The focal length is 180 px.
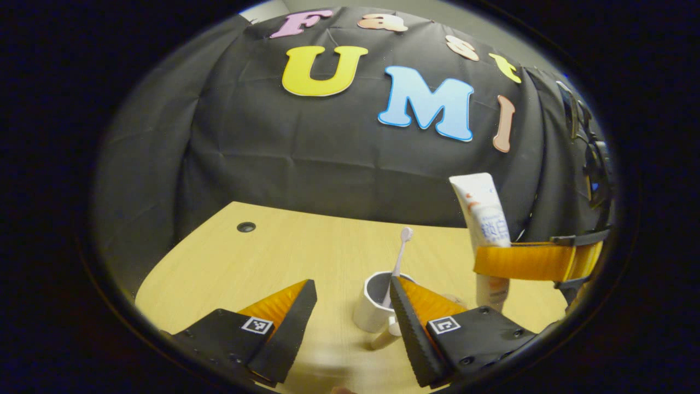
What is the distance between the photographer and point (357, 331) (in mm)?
233

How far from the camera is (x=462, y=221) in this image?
797mm

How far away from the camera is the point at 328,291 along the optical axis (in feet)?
1.045

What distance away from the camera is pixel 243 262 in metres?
0.347

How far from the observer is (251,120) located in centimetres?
58.2

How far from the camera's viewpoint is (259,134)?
611 mm

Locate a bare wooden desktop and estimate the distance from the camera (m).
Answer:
(285,247), 0.434 m

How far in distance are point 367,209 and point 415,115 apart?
0.504 meters

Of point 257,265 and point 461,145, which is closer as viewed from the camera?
point 257,265

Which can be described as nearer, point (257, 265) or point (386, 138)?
point (257, 265)

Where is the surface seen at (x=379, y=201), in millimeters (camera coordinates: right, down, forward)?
(126, -2, 747)

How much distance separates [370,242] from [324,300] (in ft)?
0.827

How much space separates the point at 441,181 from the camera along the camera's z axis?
72.0 cm

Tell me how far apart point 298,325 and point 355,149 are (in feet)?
2.167

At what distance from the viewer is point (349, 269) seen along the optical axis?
1.270ft

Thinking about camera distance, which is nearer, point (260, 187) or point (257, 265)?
point (257, 265)

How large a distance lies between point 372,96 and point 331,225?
585mm

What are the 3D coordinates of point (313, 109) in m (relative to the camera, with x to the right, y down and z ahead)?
(-0.147, -0.408, 0.589)
